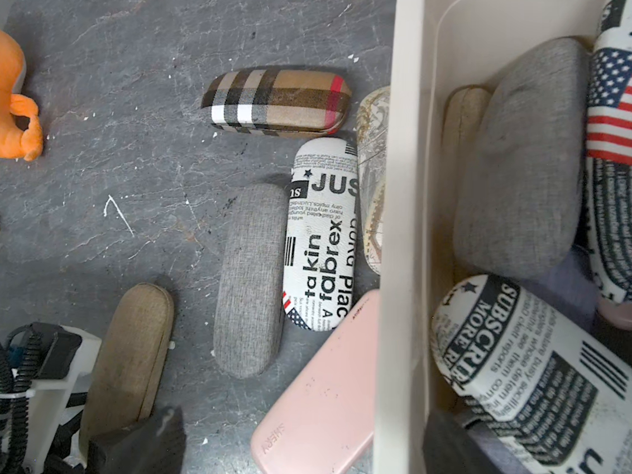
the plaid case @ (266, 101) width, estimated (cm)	6.4
